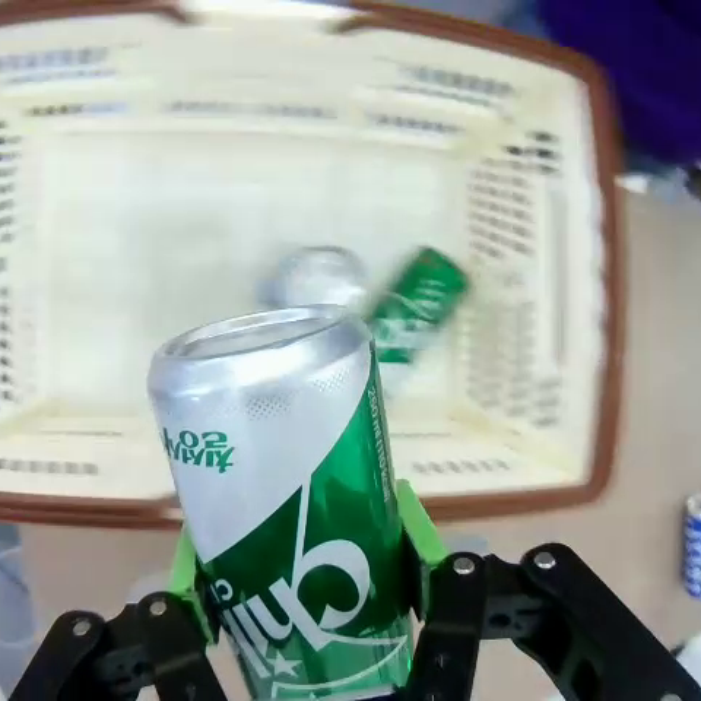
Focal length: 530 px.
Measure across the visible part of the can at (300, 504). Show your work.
True size ≈ 4.5 cm
Opposite edges: (186, 522), (393, 490)
Size in pixels = √((393 - 186)² + (522 - 490)²) = 209 px
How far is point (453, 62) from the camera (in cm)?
25.5
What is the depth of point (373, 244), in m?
0.428
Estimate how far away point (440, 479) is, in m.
0.272
